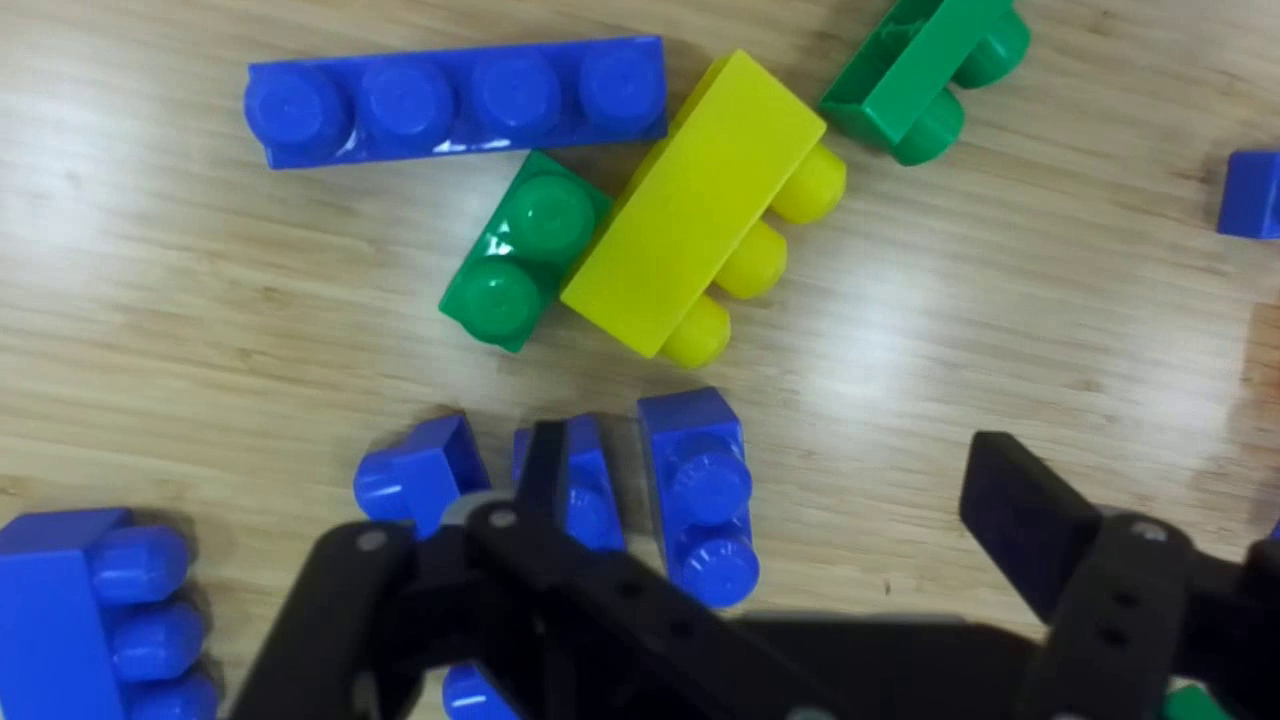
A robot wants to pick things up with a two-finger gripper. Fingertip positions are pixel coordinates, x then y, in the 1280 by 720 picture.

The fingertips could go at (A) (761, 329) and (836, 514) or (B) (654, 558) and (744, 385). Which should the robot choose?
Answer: B

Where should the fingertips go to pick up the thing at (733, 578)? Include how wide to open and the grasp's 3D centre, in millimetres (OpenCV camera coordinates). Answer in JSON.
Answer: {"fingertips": [[623, 498], [769, 475]], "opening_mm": 54, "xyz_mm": [20, 44, 265]}

